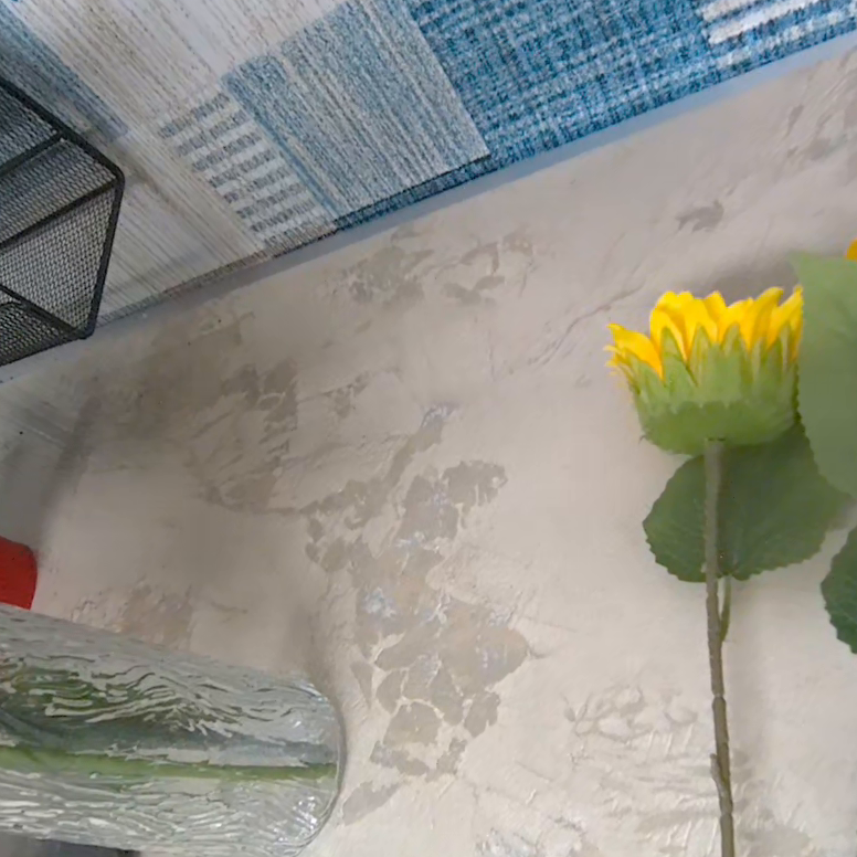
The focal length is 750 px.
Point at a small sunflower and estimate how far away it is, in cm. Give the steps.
Location: (710, 364)
Endpoints: (624, 376), (794, 369)
Apparent size = √((794 − 624)² + (376 − 369)²) = 170 px
Real size ≈ 6.0 cm
Depth = focal length × real size / apparent size = 750 × 6.0 / 170 = 26.5 cm
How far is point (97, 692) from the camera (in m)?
0.27
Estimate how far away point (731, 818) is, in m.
0.26
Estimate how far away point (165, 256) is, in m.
0.59
